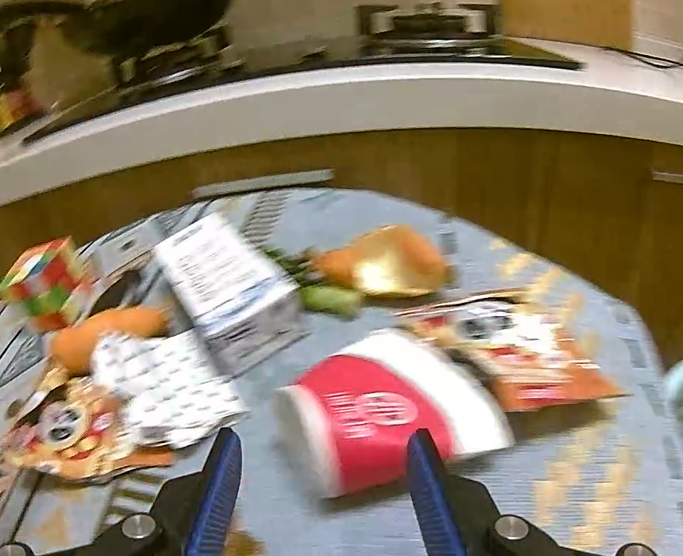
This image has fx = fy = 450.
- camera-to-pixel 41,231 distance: 48.7cm
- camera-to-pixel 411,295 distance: 26.6cm
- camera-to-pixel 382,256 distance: 27.9cm
